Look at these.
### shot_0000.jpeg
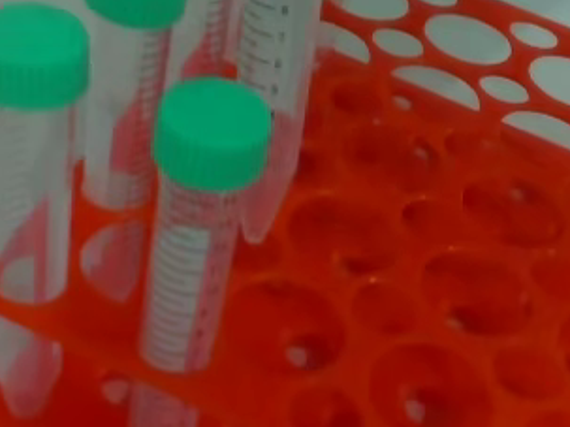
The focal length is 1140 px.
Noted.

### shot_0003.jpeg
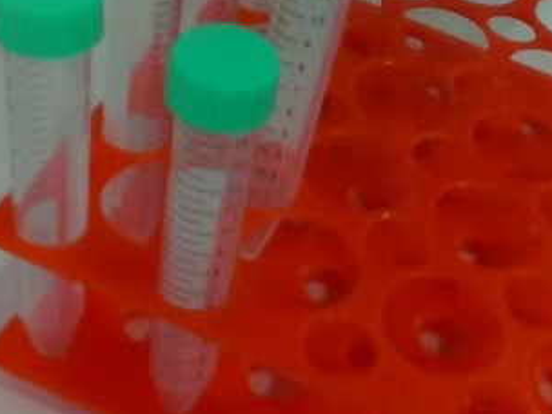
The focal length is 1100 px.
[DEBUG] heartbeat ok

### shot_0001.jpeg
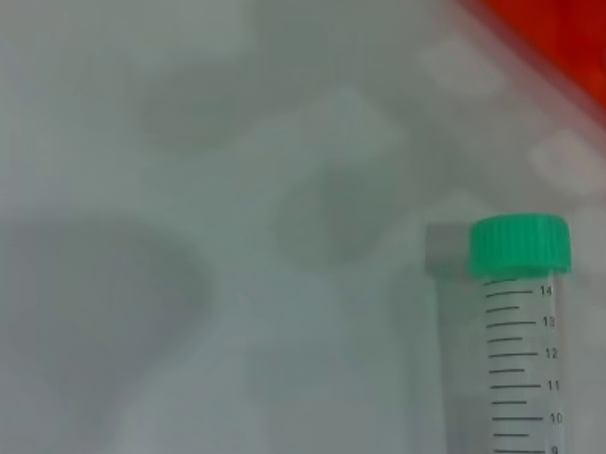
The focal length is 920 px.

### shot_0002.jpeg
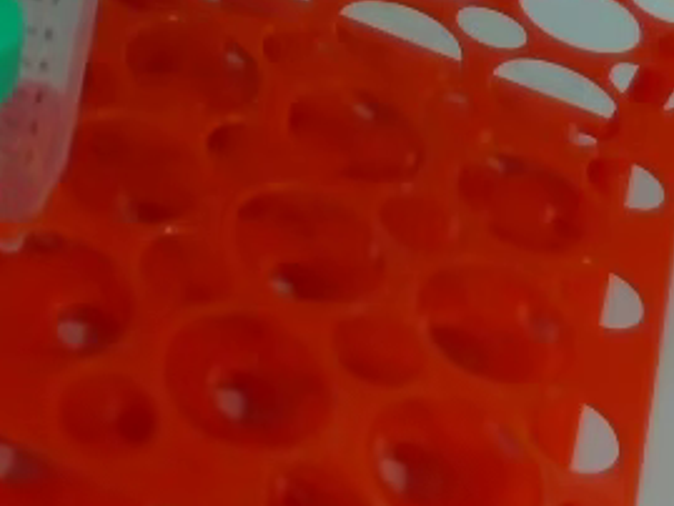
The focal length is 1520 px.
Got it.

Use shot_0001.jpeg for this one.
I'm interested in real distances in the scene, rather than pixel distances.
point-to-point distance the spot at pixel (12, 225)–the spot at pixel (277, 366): 60 millimeters
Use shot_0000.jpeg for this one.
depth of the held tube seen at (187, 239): 219 millimeters
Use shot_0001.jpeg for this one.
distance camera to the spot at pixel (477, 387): 197 millimeters
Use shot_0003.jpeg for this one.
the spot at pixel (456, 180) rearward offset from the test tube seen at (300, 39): 43 millimeters
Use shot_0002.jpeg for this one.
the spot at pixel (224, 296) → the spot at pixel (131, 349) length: 23 millimeters
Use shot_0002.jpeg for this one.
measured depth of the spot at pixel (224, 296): 266 millimeters
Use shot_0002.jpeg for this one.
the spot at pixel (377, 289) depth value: 275 millimeters
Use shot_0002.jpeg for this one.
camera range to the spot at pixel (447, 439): 284 millimeters
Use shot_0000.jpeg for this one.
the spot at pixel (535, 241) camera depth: 306 millimeters
